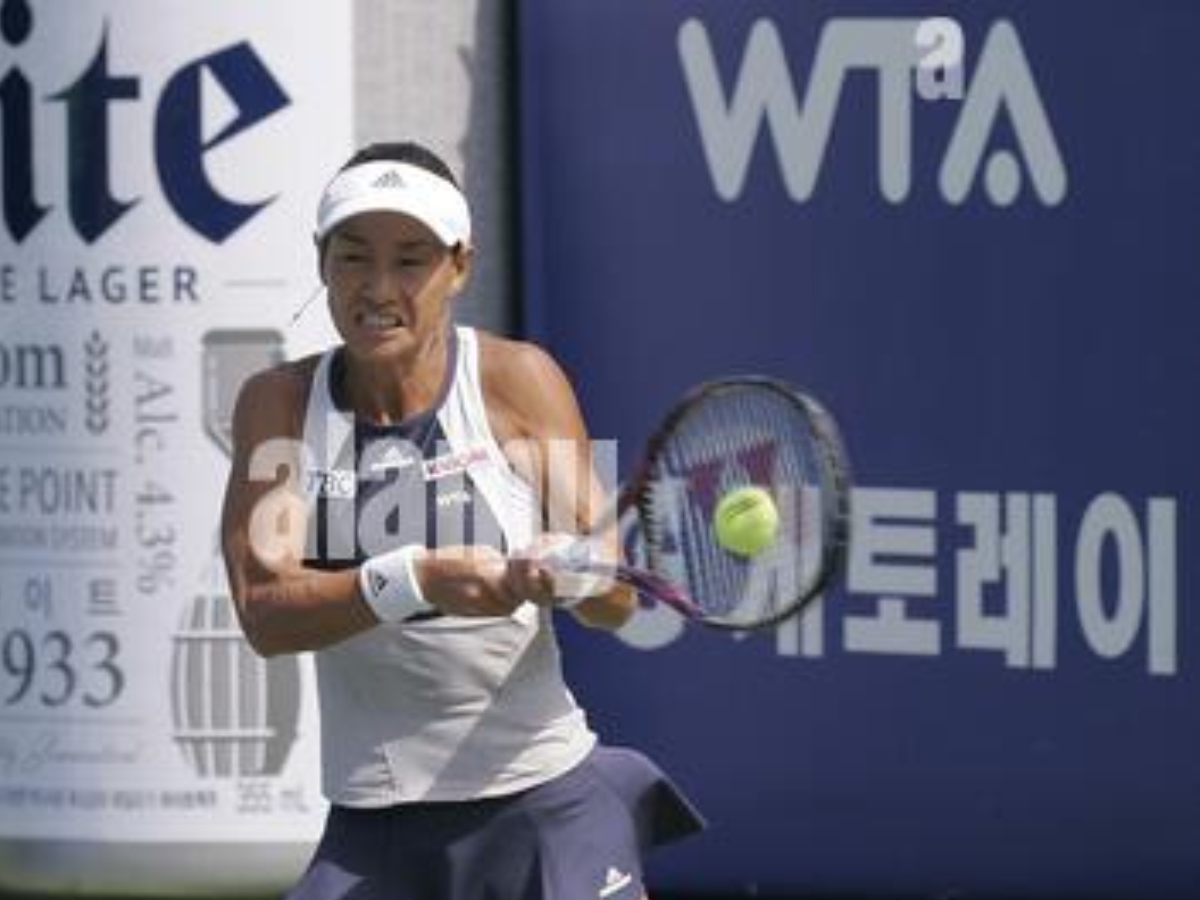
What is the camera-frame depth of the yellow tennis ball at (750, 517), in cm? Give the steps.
Edge pixels: (747, 484), (747, 558)
True size parallel to the image plane ≈ 9.4 cm
Size in pixels = 558 - 484 = 74 px
Focal length ≈ 9450 px
Depth = focal length · true size / size in pixels = 9450 · 9.4 / 74 = 1200.4 cm
